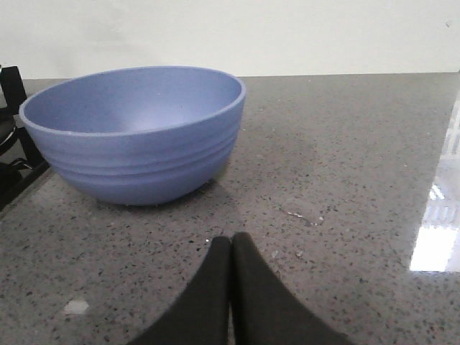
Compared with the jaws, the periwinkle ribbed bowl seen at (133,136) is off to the left.
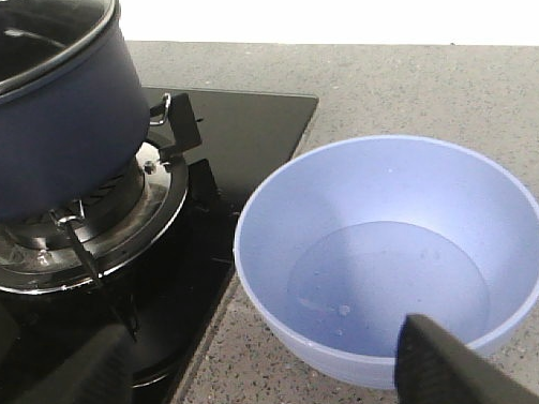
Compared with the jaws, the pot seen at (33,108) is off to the left.
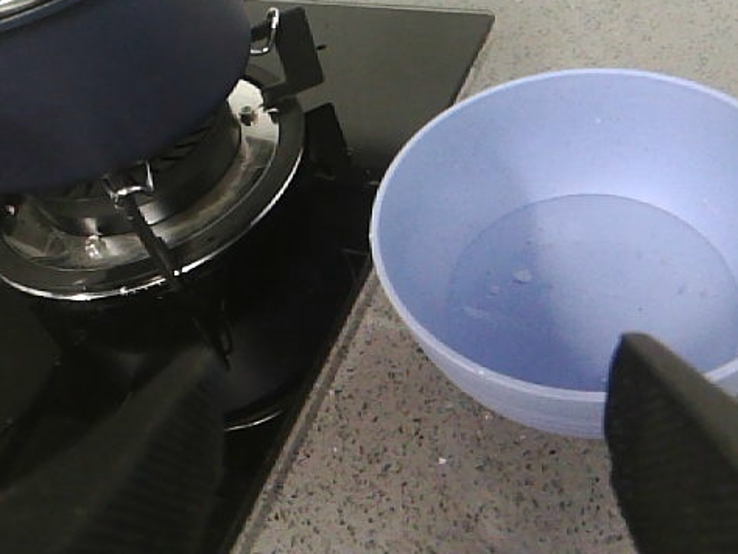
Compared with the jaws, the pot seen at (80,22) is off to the left.
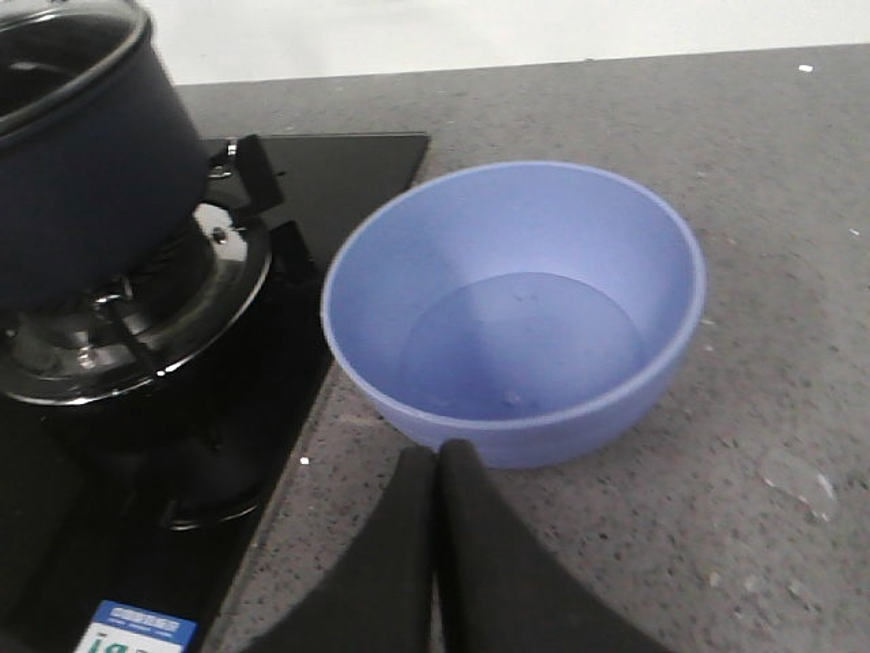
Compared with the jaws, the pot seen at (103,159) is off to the left.
